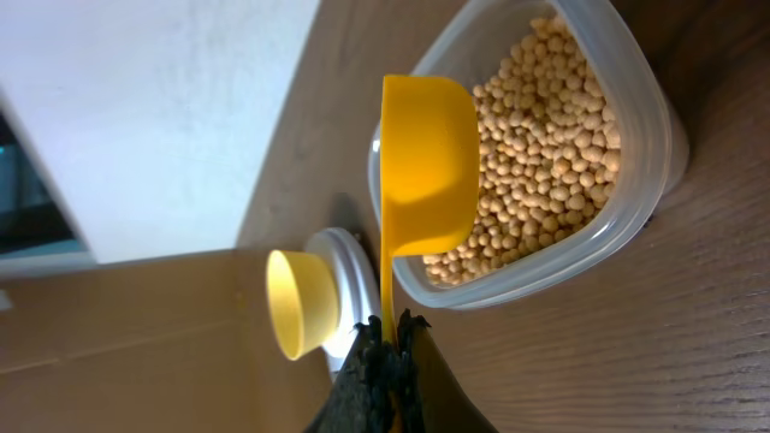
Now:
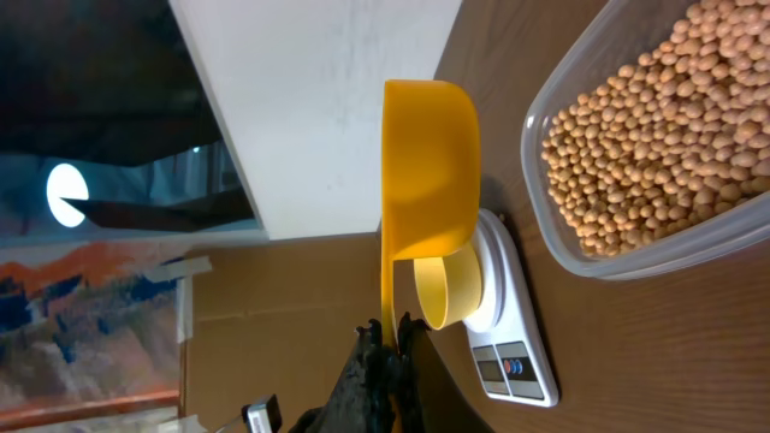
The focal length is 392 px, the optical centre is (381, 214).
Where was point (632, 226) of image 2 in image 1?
[472, 255]
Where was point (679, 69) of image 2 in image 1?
[506, 103]
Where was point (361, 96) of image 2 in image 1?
[208, 102]
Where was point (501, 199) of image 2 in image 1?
[357, 217]
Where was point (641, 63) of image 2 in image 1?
[476, 94]
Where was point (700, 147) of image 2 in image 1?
[526, 179]
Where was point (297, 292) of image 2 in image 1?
[136, 323]
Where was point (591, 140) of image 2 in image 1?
hidden
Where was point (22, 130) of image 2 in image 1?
out of view
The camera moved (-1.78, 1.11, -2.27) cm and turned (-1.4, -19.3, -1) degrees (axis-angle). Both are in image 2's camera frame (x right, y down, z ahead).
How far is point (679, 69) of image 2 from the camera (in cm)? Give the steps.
In image 1: (506, 103)
Lens distortion: small
Without the rotation = (506, 103) rotated by (1.4, 19.3, 1) degrees = (681, 74)
Parallax in y = 74 − 69 = 5 px, too small to triangulate
Depth ≈ 18.7 cm
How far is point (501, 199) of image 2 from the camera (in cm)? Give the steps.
In image 1: (357, 217)
Lens distortion: small
Without the rotation = (357, 217) rotated by (1.4, 19.3, 1) degrees = (492, 208)
Parallax in x = 492 − 501 = -9 px, too small to triangulate
Depth ≈ 44.8 cm
